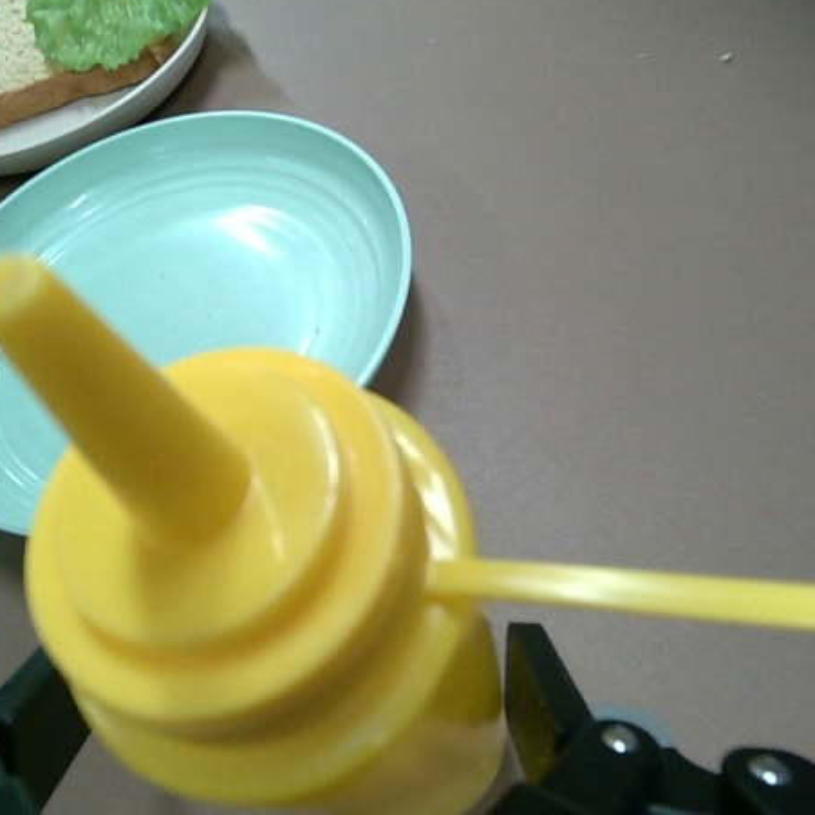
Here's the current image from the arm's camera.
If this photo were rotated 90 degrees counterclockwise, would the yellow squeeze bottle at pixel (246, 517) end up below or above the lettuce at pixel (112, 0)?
above
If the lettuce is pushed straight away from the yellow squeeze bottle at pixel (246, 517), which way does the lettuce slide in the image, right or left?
left
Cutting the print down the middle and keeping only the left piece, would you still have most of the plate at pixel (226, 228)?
yes
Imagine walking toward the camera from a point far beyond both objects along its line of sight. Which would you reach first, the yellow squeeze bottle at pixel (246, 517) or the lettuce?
the lettuce
